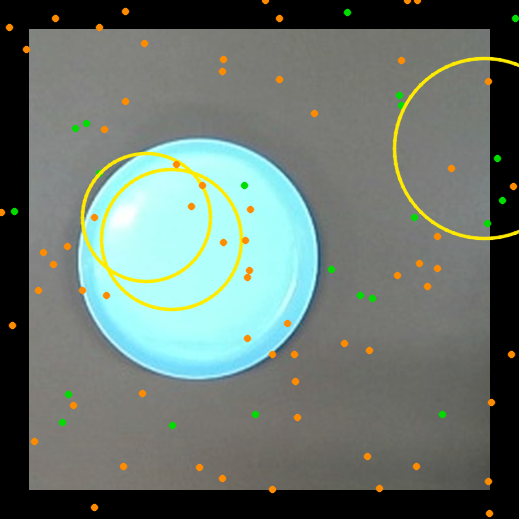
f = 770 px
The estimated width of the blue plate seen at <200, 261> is 187 mm.
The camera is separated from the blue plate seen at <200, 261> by 608 mm.
